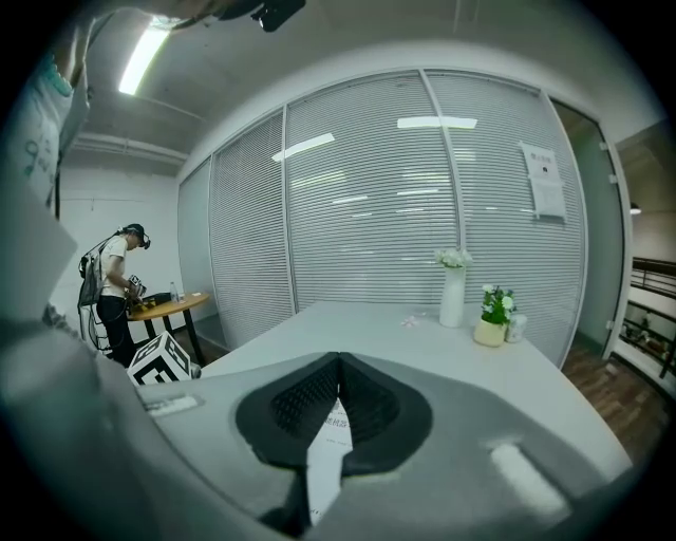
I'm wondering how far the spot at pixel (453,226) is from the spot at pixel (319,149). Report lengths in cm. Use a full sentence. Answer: distance from the spot at pixel (319,149) to the spot at pixel (453,226) is roughly 101.5 cm
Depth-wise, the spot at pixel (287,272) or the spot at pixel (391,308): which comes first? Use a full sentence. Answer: Comparing the spot at pixel (287,272) with the spot at pixel (391,308), the nearer to the camera is the spot at pixel (391,308).
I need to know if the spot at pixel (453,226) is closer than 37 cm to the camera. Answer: Nope
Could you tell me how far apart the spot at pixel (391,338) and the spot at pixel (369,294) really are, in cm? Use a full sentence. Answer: Between the spot at pixel (391,338) and the spot at pixel (369,294), the distance is 45.4 cm.
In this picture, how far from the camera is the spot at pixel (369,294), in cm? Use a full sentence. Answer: The distance from the camera to the spot at pixel (369,294) comes out to 98.3 cm.
